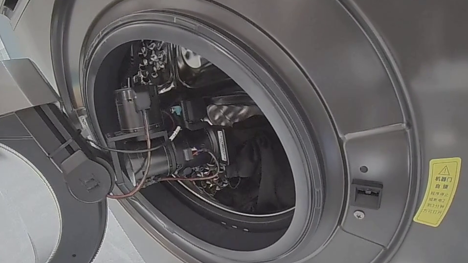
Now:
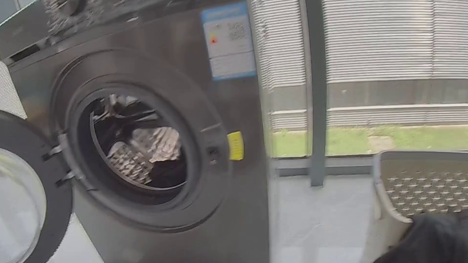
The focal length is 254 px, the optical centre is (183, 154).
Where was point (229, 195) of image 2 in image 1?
out of view
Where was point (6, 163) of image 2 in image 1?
out of view
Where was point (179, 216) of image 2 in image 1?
out of view
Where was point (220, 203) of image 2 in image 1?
out of view
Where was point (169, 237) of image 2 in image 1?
out of view
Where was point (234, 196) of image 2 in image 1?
out of view
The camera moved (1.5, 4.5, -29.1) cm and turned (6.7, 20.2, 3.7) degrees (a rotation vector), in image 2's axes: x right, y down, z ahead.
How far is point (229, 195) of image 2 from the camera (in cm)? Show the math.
Match in image 1: out of view, so can't triangulate
Estimated depth ≈ 51.3 cm
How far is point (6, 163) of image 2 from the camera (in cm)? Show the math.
Match in image 1: out of view, so can't triangulate
Estimated depth ≈ 50.1 cm
